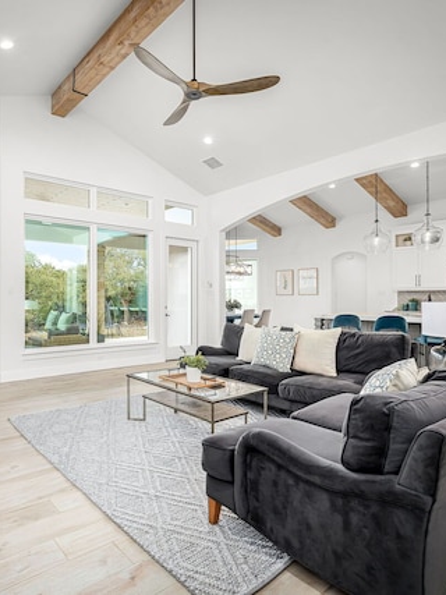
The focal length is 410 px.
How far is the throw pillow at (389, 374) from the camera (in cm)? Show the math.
Edges: (362, 386), (419, 370)
Physical size ≈ 33.0 cm
Size in pixels = √((419 − 362)² + (386 − 370)²) = 59 px
Depth = focal length × physical size ÷ size in pixels = 410 × 33.0 ÷ 59 = 229.3 cm
